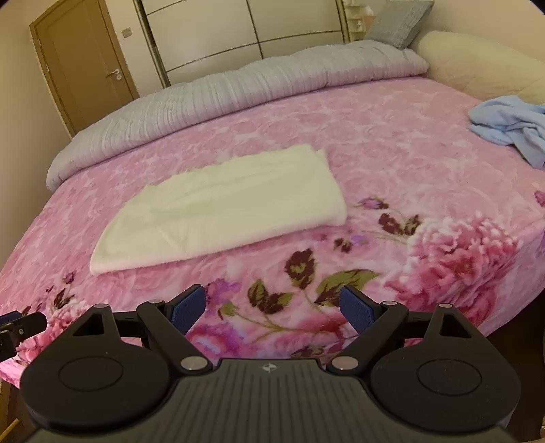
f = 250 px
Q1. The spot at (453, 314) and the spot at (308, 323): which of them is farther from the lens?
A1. the spot at (308, 323)

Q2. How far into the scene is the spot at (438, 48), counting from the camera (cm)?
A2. about 81.7 cm

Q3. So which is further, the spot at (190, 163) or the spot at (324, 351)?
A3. the spot at (190, 163)

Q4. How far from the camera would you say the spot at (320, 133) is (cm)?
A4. about 62.0 cm

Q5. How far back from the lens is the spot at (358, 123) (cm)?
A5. about 63.3 cm

